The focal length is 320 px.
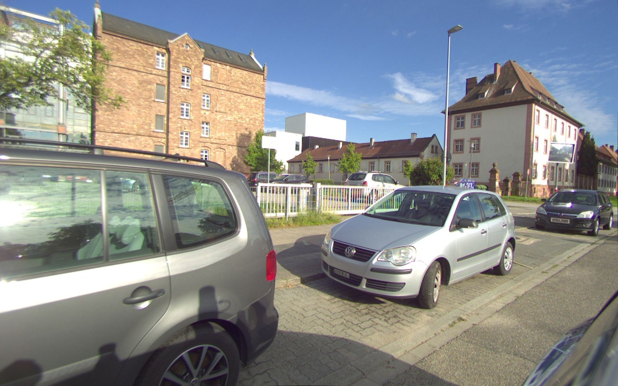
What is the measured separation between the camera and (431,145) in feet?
167

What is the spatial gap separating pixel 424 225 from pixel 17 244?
4131 mm

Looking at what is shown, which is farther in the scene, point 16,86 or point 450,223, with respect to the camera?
point 16,86

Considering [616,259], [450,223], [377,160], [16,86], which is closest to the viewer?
[450,223]

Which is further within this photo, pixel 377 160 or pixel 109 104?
pixel 377 160

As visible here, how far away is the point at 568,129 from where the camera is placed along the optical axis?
47496 millimetres

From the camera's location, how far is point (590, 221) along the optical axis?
34.1 ft

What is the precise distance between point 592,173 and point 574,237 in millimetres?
72083

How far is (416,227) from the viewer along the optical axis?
13.6ft

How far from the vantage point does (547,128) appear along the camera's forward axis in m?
41.5

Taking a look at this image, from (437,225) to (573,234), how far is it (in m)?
9.19

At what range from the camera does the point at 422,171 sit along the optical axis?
64.7 ft

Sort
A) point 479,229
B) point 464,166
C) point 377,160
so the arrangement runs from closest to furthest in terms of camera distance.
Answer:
point 479,229 < point 464,166 < point 377,160

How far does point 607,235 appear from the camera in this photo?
10378 millimetres

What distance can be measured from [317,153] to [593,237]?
63840 mm

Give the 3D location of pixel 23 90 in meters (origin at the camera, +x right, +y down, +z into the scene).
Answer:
(-5.61, -1.89, 6.37)

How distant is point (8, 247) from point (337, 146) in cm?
6893

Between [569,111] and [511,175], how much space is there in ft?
78.0

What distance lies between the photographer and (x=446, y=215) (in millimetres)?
4397

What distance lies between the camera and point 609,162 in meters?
67.7

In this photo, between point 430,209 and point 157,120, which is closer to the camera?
point 430,209

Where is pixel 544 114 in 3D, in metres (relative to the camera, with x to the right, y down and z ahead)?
(30.52, -9.24, 40.69)

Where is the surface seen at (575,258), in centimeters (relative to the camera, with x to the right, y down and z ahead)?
(588, 144, 694)
